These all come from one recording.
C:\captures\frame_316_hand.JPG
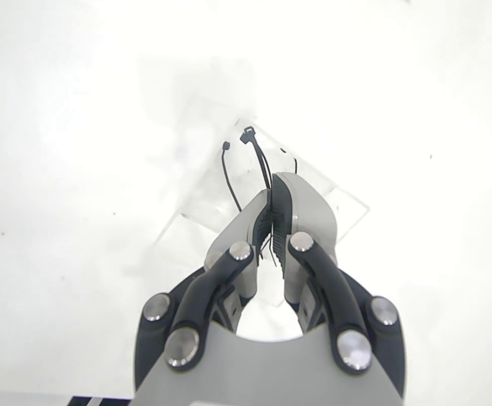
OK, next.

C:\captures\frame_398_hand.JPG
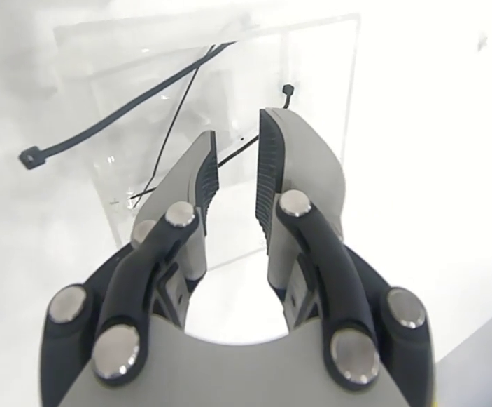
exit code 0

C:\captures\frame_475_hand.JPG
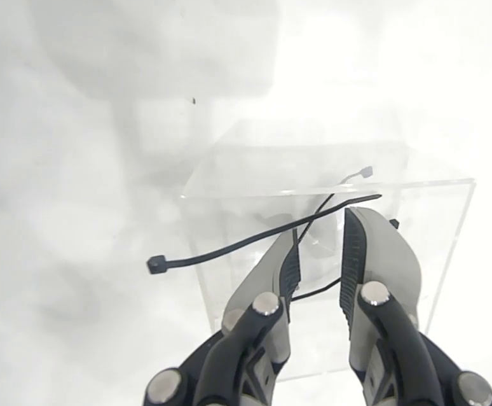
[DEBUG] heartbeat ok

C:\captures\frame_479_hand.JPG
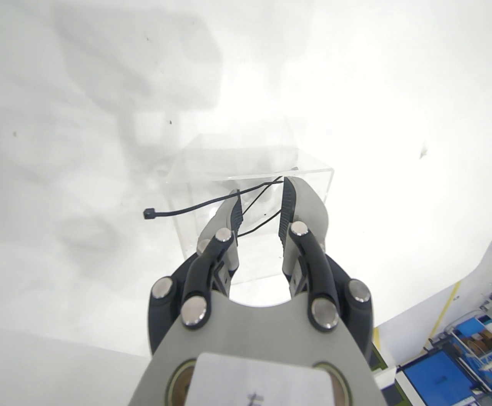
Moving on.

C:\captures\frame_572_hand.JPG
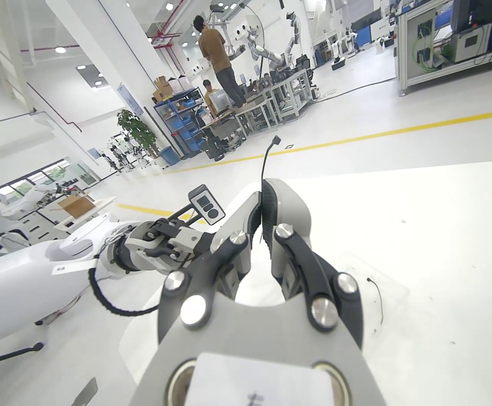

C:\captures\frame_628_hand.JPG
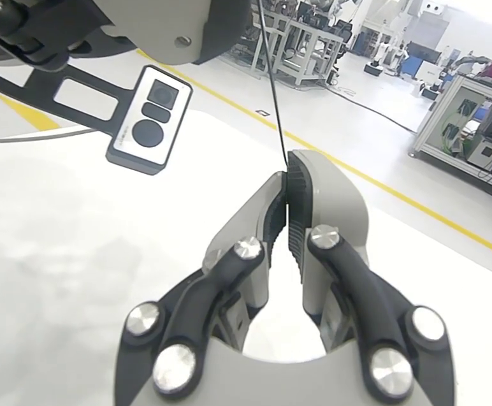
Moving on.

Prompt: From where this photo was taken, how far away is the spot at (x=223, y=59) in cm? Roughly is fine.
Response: roughly 387 cm

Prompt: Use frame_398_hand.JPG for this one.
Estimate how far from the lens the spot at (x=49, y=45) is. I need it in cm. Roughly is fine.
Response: roughly 10 cm

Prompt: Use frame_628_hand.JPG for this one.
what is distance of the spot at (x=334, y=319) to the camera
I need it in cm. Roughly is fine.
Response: roughly 8 cm

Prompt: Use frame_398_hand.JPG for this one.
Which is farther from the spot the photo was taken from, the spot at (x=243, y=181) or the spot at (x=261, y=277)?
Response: the spot at (x=261, y=277)

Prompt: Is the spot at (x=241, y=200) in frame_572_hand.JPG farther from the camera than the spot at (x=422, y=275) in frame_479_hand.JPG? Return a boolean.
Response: true

